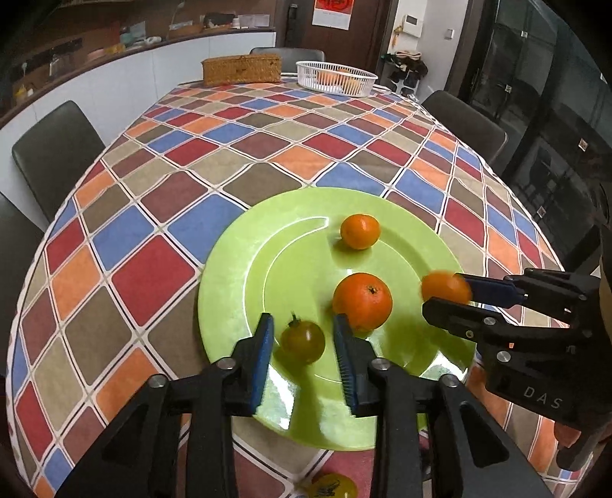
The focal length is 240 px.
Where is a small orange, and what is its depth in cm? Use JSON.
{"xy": [360, 231], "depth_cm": 18.5}
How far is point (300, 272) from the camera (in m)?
0.184
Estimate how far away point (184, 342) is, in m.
0.145
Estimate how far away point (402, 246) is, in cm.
20.7
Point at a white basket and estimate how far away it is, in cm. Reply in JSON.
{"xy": [337, 77], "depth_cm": 50.6}
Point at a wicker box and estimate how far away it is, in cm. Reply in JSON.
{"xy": [241, 69], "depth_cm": 53.4}
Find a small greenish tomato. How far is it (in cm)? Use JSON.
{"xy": [303, 342], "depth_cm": 12.5}
